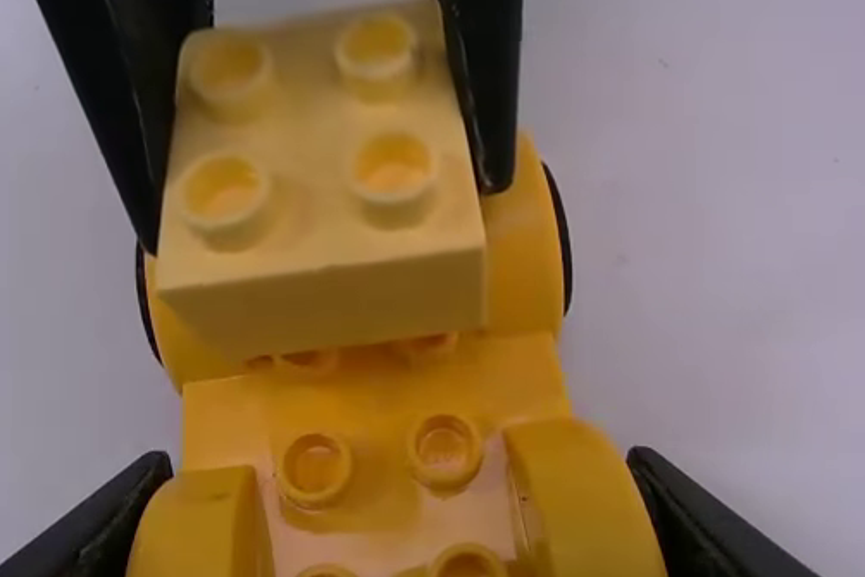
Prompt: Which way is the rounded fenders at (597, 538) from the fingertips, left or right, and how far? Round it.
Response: 2cm right.

